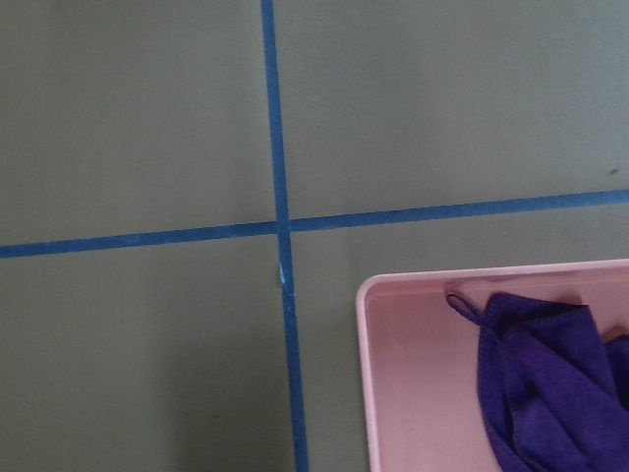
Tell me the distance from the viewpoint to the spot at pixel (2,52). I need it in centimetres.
Estimated at 39.5 centimetres.

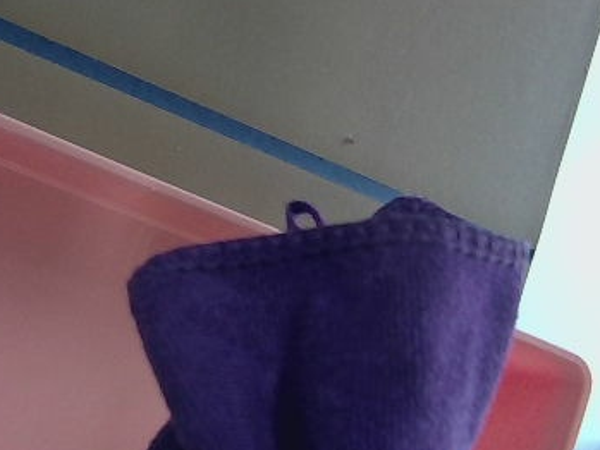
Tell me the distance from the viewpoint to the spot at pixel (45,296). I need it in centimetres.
Estimated at 37.8 centimetres.

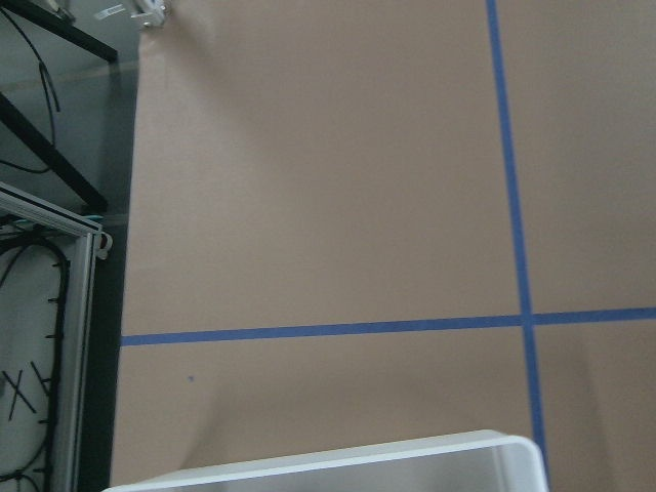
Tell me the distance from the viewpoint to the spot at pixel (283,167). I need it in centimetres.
Estimated at 49.7 centimetres.

